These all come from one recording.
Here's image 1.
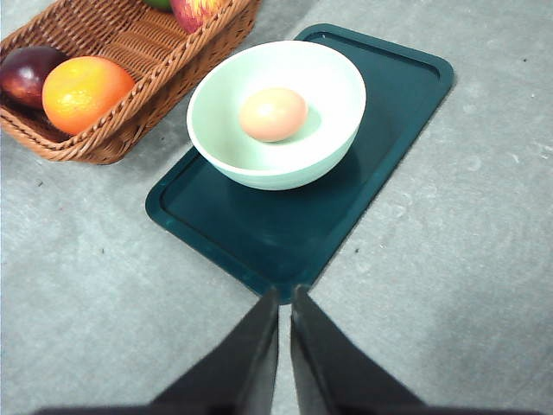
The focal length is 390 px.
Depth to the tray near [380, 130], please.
33.6 cm
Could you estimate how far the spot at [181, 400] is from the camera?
6.8 cm
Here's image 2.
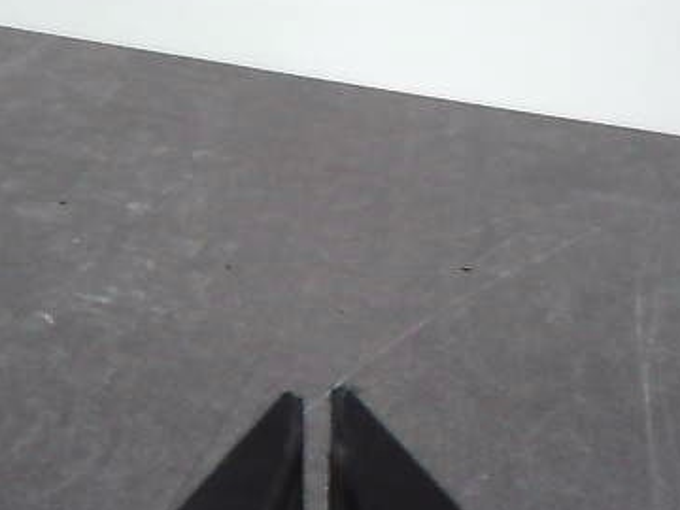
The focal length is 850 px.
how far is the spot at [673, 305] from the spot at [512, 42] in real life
30.6 cm
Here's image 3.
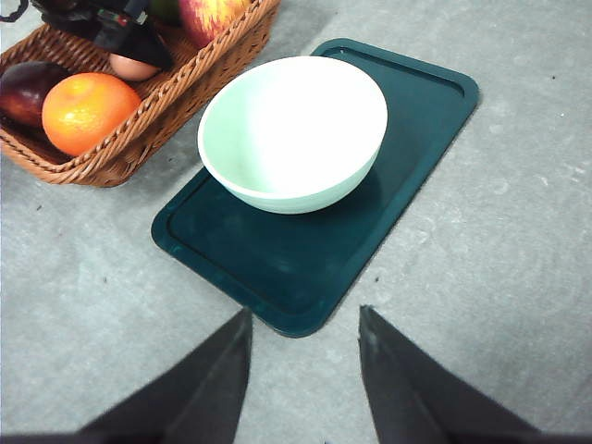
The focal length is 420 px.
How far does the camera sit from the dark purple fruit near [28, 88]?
35.3 cm
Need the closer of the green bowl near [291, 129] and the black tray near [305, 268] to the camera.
the black tray
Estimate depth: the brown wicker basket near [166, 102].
33.2 cm
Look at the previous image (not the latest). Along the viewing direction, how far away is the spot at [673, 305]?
48.2 cm
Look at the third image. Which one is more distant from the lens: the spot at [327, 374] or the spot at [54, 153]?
the spot at [54, 153]
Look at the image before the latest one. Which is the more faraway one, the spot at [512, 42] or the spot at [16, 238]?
the spot at [512, 42]
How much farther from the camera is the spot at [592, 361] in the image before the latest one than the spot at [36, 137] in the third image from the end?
11.4 cm
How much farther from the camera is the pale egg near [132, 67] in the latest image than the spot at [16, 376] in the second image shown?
5.3 cm
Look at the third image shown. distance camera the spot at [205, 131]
30.0 cm
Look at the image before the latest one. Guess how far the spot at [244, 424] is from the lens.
34.1 cm
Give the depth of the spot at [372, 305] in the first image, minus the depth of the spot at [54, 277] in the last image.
-6.4 cm
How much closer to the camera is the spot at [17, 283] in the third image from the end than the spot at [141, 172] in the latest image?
5.6 cm
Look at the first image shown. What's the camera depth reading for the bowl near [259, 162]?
32.5 cm
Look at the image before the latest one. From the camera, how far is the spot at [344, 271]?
45.6 cm
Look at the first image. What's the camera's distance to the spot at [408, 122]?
33.6 cm
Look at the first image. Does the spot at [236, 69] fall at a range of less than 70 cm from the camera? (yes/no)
yes
